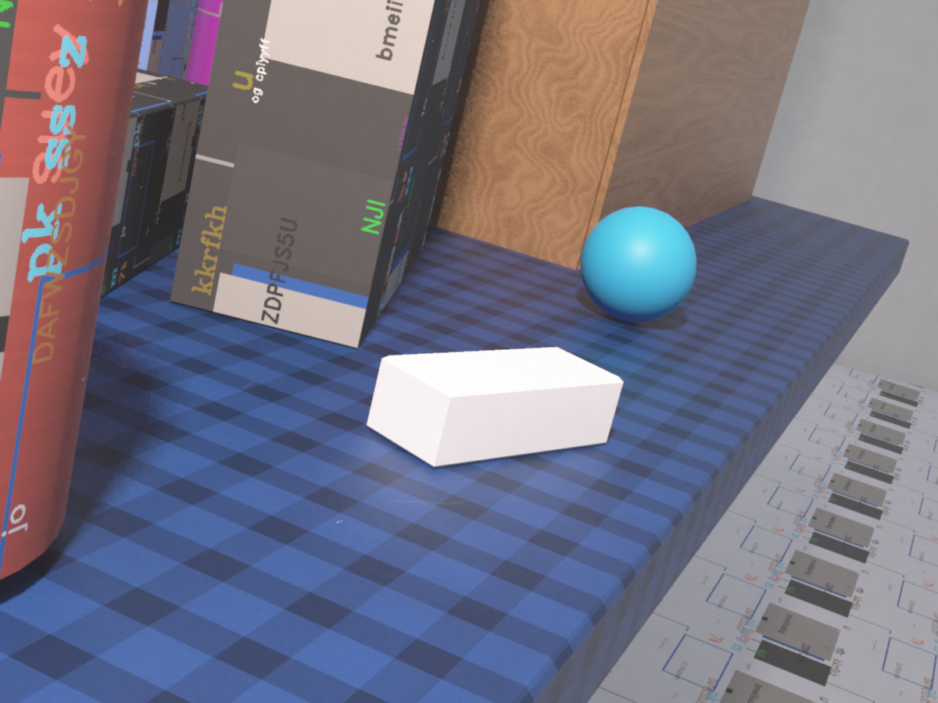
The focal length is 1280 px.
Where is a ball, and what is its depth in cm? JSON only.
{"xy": [638, 264], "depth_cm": 48.9}
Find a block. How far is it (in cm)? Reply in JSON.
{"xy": [492, 404], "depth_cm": 31.7}
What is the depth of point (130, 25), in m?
0.195
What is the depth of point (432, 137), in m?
0.465
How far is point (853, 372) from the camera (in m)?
3.528
